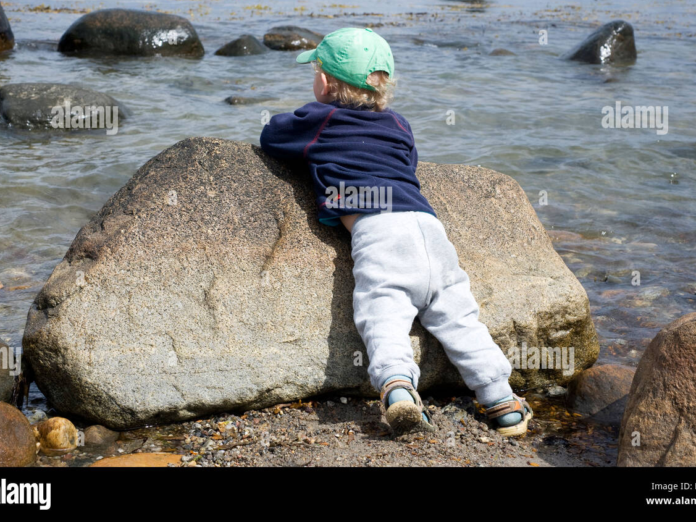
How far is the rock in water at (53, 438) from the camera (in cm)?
329.9
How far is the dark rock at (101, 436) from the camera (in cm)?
335.5
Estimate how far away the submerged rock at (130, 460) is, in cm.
316.2
